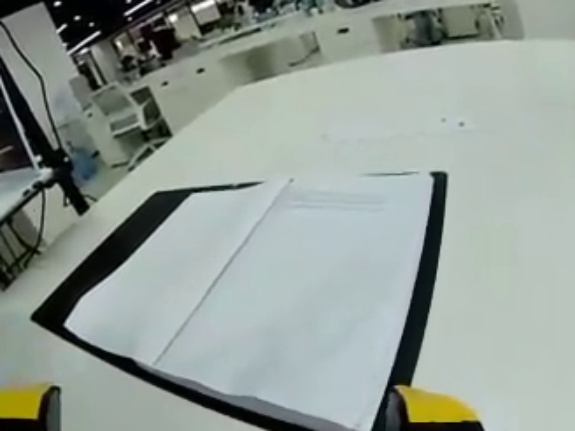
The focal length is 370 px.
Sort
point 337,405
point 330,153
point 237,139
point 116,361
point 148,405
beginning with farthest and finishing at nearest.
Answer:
1. point 237,139
2. point 330,153
3. point 116,361
4. point 148,405
5. point 337,405

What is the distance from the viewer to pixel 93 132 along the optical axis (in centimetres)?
336.0

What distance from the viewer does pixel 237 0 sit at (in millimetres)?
5268

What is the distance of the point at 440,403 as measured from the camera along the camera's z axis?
0.077 metres

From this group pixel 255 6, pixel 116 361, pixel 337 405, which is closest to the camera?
pixel 337 405

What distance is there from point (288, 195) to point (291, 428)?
0.295 m

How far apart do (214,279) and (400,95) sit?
0.518 meters

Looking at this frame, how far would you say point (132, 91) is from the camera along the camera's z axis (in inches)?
122.39

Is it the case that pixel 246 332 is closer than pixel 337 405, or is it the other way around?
pixel 337 405

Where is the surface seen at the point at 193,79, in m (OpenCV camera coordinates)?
(-0.690, -1.062, 2.673)

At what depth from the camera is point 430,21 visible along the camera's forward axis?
3.882 m

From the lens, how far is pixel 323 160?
0.534m

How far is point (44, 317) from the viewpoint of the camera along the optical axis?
1.354 feet

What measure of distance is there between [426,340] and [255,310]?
14.4 centimetres

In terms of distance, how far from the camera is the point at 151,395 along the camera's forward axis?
10.52 inches

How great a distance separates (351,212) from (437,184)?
0.108 metres

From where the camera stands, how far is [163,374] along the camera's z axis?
27.4cm

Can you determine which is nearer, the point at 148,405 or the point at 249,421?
the point at 249,421

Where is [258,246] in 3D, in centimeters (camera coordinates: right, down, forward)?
(-3.0, 3.2, 38.9)

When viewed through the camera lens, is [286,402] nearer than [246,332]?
Yes

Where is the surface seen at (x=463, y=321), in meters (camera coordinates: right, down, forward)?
(0.134, 0.075, 0.246)

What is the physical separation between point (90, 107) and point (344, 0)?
9.262ft

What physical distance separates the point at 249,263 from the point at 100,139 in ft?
11.905
